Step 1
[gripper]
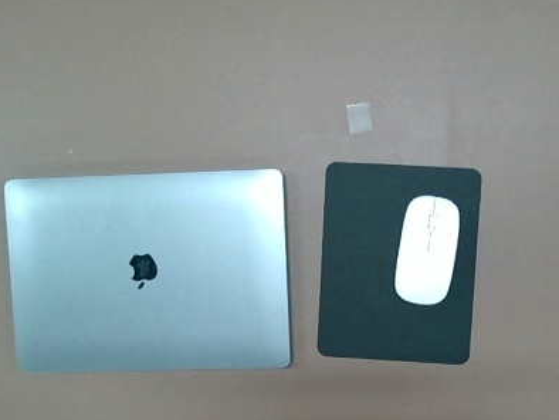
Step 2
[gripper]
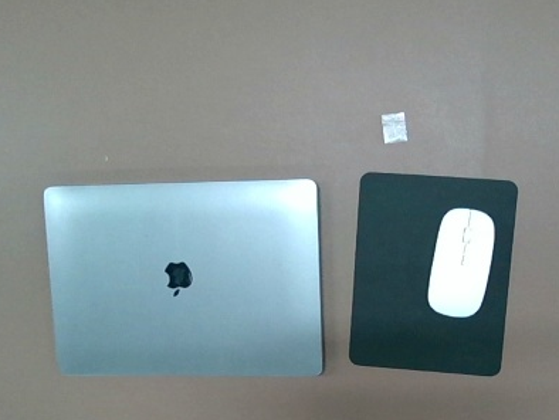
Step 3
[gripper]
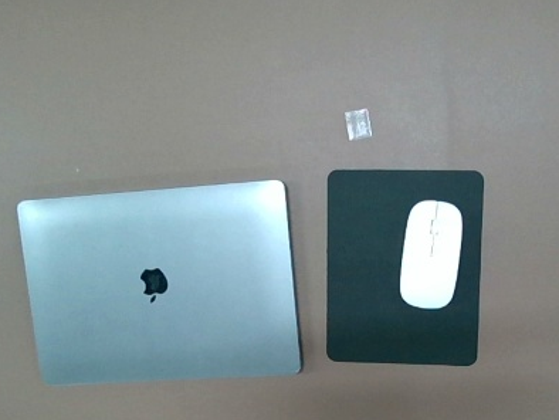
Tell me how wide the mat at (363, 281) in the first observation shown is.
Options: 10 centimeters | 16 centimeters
16 centimeters
